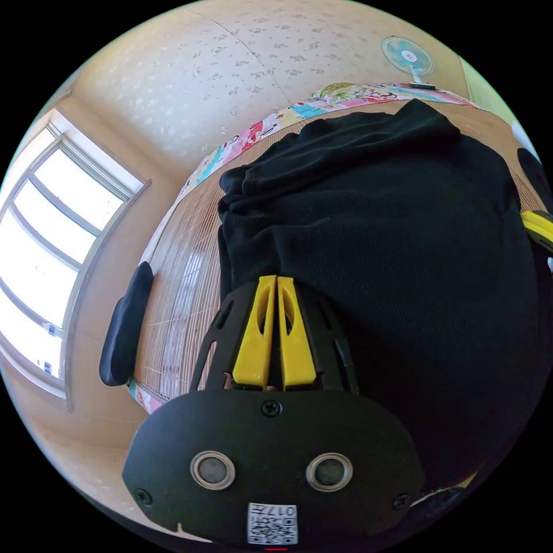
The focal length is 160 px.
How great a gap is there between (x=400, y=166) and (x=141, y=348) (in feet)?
1.947

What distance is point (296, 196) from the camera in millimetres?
192

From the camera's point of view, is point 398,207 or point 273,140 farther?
point 273,140

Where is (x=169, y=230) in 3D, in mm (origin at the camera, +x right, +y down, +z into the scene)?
(-441, -206, 556)

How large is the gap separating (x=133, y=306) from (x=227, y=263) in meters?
0.366

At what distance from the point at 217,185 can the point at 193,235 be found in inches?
9.22

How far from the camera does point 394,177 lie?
13.6 cm

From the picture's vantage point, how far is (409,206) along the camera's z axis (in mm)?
115

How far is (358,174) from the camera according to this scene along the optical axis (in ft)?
0.537

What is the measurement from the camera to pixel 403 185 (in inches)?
4.98

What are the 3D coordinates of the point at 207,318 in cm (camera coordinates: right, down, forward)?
(-9.6, 5.1, 20.7)

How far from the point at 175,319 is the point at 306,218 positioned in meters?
0.266

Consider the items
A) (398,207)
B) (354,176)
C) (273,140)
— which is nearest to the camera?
(398,207)

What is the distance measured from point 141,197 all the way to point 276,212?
1583mm

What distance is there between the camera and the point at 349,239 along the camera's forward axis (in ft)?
0.409

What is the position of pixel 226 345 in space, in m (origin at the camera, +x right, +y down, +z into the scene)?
(-0.025, 0.031, 0.072)

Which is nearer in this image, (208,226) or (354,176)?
(354,176)

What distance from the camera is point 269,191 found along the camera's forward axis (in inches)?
8.56

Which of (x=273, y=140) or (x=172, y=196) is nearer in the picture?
(x=273, y=140)

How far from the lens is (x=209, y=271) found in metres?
0.255

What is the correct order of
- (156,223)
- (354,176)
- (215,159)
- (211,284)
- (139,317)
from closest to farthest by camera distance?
(354,176) < (211,284) < (139,317) < (215,159) < (156,223)

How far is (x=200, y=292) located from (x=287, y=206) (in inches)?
7.27

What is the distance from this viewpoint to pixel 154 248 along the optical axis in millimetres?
568
